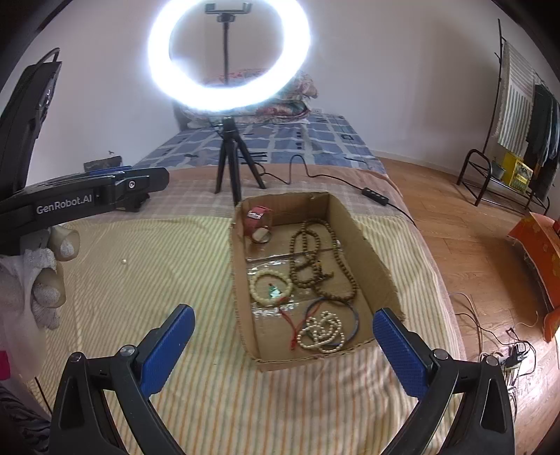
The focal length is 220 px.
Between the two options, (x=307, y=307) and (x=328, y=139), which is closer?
(x=307, y=307)

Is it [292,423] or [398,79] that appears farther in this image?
[398,79]

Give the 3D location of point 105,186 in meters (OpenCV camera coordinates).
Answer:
(-0.100, -0.032, 0.089)

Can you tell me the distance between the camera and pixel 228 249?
13.97 inches

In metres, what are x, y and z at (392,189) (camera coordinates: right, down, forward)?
(0.308, -0.149, 0.528)

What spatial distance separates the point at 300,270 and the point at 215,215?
0.731ft

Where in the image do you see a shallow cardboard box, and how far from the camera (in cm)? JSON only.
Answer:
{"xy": [368, 245], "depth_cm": 27.7}

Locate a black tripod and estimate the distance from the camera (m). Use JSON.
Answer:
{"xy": [232, 164], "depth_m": 0.384}

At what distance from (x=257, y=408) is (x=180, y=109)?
4.374 ft

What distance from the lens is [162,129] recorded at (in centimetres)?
90.2

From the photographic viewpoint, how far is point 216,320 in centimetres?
26.4

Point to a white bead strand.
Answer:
(322, 332)

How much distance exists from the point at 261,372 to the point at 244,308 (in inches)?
3.13

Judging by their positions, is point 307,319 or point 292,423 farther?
point 307,319

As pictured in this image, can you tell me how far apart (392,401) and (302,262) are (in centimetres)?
24.0

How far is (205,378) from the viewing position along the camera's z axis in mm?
207

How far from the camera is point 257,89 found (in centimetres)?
28.9

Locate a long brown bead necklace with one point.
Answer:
(315, 265)

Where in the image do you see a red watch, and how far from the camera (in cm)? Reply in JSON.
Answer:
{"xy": [257, 218], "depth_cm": 31.9}

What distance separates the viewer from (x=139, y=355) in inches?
2.38

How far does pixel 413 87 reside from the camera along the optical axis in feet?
3.56

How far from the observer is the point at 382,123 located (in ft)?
4.53

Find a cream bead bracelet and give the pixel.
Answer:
[270, 288]
